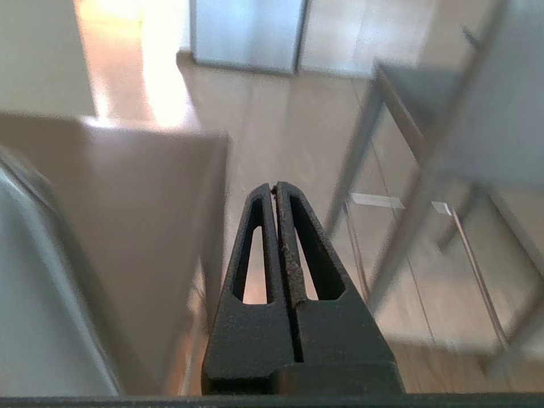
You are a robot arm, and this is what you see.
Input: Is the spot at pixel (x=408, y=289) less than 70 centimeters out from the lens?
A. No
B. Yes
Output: A.
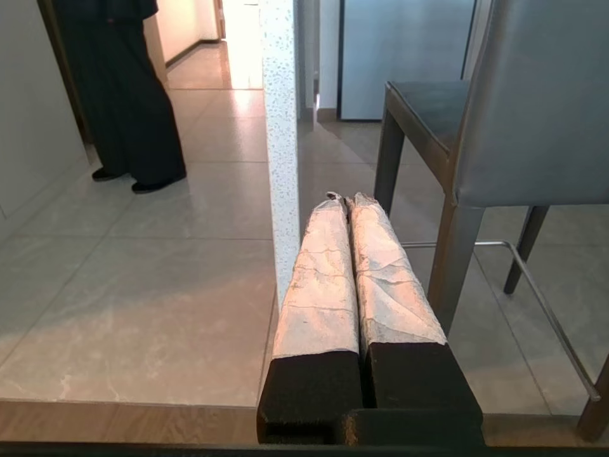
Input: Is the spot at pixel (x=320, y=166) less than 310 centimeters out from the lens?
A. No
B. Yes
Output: B.
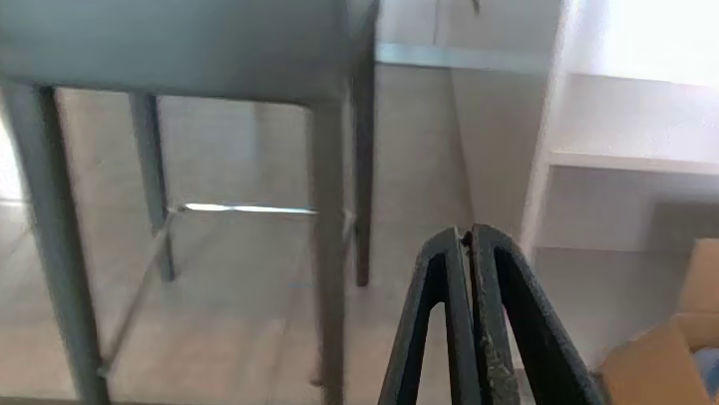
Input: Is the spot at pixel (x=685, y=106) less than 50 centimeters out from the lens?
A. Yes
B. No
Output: B.
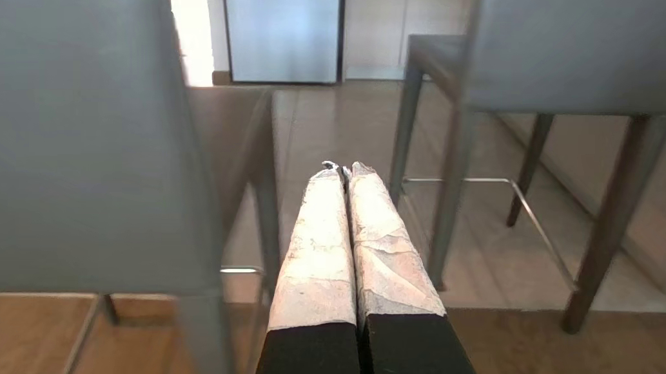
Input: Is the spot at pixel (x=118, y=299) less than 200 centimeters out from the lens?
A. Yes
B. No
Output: A.
